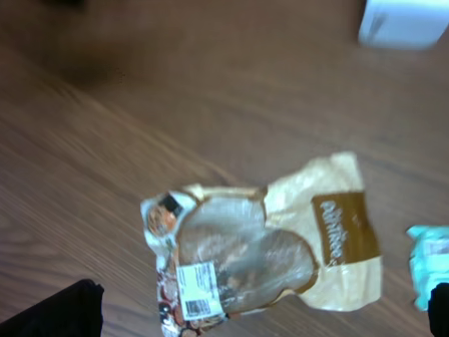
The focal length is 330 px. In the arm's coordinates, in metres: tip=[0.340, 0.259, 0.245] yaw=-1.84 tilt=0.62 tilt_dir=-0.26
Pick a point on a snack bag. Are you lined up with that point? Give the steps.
Snack bag: at (253, 245)
Spot straight below the gripper: (275, 259)
Gap right in the picture ≈ -0.021 m
Gap up in the picture ≈ 0.013 m
Picture right, in the arm's axes = (cos(yaw), sin(yaw)) = (cos(-1.84), sin(-1.84)) = (-0.266, -0.964)
Picture up, in the arm's axes = (-sin(yaw), cos(yaw)) = (0.964, -0.266)
Move = gap right * picture right + gap up * picture up = -0.021 * (-0.266, -0.964) + 0.013 * (0.964, -0.266) = (0.018, 0.017) m
Target = tip + move = (0.340, 0.259) + (0.018, 0.017) = (0.358, 0.276) m
Length of the move = sqrt(0.018^2 + 0.017^2) = 0.025 m
Lined up (within 0.02 m)? 0.025 >= 0.02, so no
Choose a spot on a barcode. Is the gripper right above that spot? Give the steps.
Barcode: at (197, 306)
Spot straight below the gripper: (275, 259)
Gap right in the picture ≈ -0.071 m
Gap up in the picture ≈ -0.043 m
Picture right, in the arm's axes = (cos(yaw), sin(yaw)) = (cos(-1.84), sin(-1.84)) = (-0.266, -0.964)
Picture up, in the arm's axes = (-sin(yaw), cos(yaw)) = (0.964, -0.266)
Move = gap right * picture right + gap up * picture up = -0.071 * (-0.266, -0.964) + (-0.043) * (0.964, -0.266) = (-0.023, 0.080) m
Target = tip + move = (0.340, 0.259) + (-0.023, 0.080) = (0.317, 0.339) m
Length of the move = sqrt((-0.023)^2 + 0.080^2) = 0.083 m
Lined up (within 0.02 m)? 0.083 >= 0.02, so no
